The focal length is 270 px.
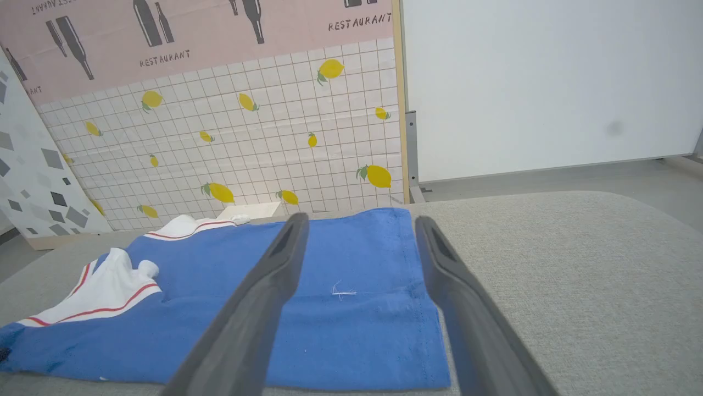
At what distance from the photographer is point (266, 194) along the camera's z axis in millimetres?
921

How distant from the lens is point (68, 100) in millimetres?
812

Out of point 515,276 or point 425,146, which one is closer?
point 515,276

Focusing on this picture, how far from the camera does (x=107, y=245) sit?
449 millimetres

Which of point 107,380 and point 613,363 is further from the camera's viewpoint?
point 107,380

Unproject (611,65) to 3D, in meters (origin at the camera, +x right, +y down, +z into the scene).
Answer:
(0.806, -0.407, 0.789)

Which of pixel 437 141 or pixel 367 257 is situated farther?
pixel 437 141

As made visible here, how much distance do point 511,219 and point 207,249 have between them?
0.412m

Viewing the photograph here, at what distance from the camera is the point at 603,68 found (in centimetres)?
79.5

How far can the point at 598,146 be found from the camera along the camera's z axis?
2.982 ft

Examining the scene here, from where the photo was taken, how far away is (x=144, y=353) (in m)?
0.237

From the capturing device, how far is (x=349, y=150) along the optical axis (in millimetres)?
818

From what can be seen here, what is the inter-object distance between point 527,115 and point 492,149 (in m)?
0.149

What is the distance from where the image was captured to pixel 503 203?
38.6cm

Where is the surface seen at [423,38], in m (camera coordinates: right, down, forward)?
(0.221, -0.482, 0.806)

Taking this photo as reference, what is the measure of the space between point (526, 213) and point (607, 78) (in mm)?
831

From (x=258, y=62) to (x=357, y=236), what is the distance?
2.002 ft

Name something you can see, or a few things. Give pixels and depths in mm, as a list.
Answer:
- plain white wall (549,82): 831 mm
- blue garment (181,297): 293 mm
- small white fleck (344,293): 268 mm
- grey table (549,275): 259 mm
- lemon-printed grid panel (247,154): 855 mm
